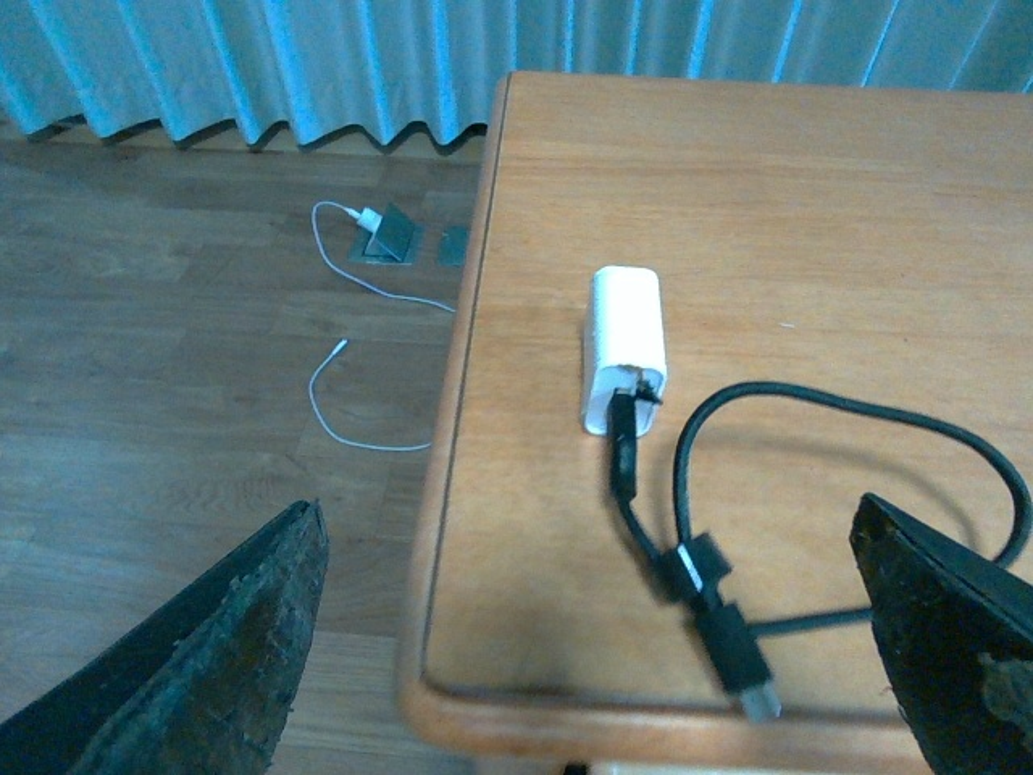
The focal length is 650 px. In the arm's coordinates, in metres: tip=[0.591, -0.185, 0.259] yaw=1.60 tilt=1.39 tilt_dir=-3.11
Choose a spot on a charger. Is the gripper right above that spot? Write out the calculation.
Charger: at (625, 346)
Where the gripper would land: (530, 771)
Gap right in the picture ≈ 0.027 m
Gap up in the picture ≈ 0.106 m
Picture right, in the arm's axes = (cos(yaw), sin(yaw)) = (cos(1.60), sin(1.60)) = (-0.029, 1.000)
Picture up, in the arm's axes = (-sin(yaw), cos(yaw)) = (-1.000, -0.029)
Move = gap right × picture right + gap up × picture up = 0.027 × (-0.029, 1.000) + 0.106 × (-1.000, -0.029) = (-0.107, 0.024) m
Target = tip + move = (0.591, -0.185) + (-0.107, 0.024) = (0.484, -0.161) m
Distance to move = √((-0.107)² + 0.024²) = 0.110 m
Lined up (within 0.02 m)? 0.110 ≥ 0.02, so no
